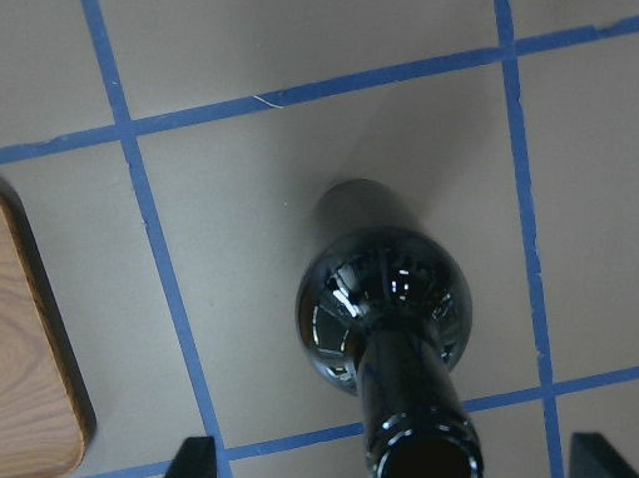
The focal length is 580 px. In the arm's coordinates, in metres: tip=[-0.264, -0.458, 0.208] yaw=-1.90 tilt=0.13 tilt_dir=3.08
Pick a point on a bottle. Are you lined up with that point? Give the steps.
Bottle: pixel (384, 302)
Spot straight below the gripper: (389, 449)
Offset right in the image: about 0.005 m
Offset up in the image: about 0.023 m
Image right, in the arm's axes = (cos(yaw), sin(yaw)) = (cos(-1.90), sin(-1.90)) = (-0.323, -0.946)
Image up, in the arm's axes = (-sin(yaw), cos(yaw)) = (0.946, -0.323)
Move = offset right * image right + offset up * image up = 0.005 * (-0.323, -0.946) + 0.023 * (0.946, -0.323) = (0.020, -0.012) m
Goal = tip + move = (-0.264, -0.458) + (0.020, -0.012) = (-0.244, -0.470) m
Distance to move = sqrt(0.020^2 + (-0.012)^2) = 0.023 m
Lined up (within 0.02 m)? 0.023 >= 0.02, so no
